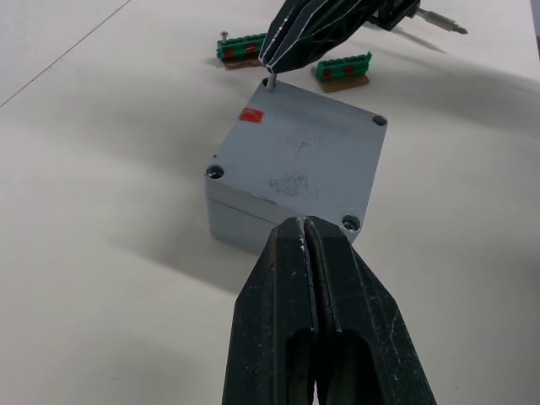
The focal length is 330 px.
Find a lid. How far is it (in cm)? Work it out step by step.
Pixel: (296, 156)
Opposite edges: (228, 136), (372, 184)
Size in the image = sqrt((372 - 228)^2 + (184 - 136)^2) = 152 px
True size ≈ 7.4 cm
Distance from the camera = focal length * true size / size in the image = 330 * 7.4 / 152 = 16.1 cm
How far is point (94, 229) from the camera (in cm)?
19.1
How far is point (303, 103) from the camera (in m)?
0.180
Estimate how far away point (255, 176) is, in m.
0.153
